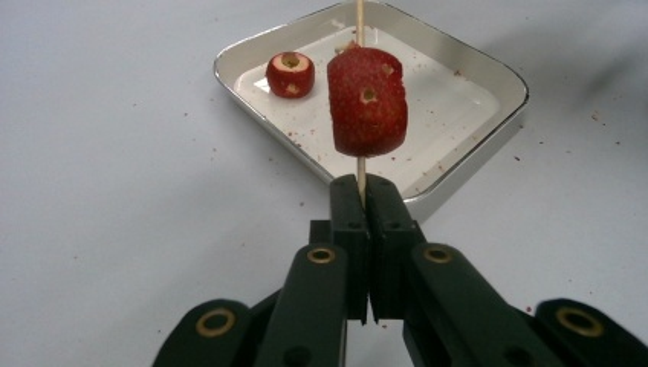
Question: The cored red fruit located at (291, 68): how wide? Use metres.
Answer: For the cored red fruit located at (291, 68), the width is 0.028 metres.

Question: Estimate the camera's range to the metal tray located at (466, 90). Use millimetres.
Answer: The camera sees the metal tray located at (466, 90) at a depth of 219 millimetres.

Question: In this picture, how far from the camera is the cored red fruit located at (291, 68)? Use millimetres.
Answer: In this image, the depth of the cored red fruit located at (291, 68) is roughly 200 millimetres.

